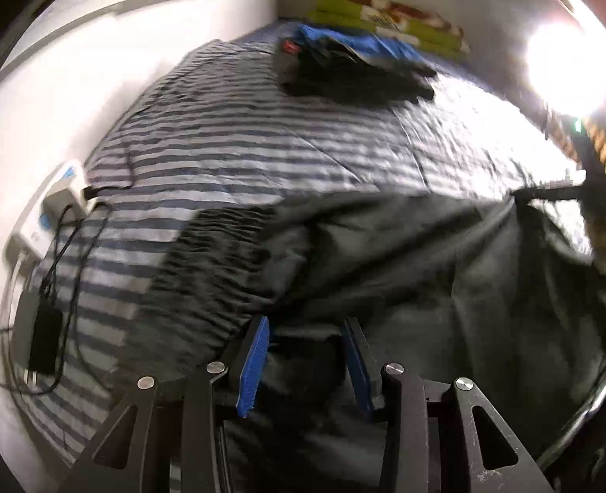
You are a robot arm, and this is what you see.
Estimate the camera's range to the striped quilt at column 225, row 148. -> 23.2 centimeters
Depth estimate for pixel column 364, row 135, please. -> 25.5 centimeters
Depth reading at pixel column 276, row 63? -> 34.1 centimeters
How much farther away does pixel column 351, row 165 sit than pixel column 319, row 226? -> 8.0 centimeters
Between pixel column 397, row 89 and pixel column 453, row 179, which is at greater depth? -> Pixel column 397, row 89
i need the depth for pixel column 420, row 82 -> 26.4 centimeters
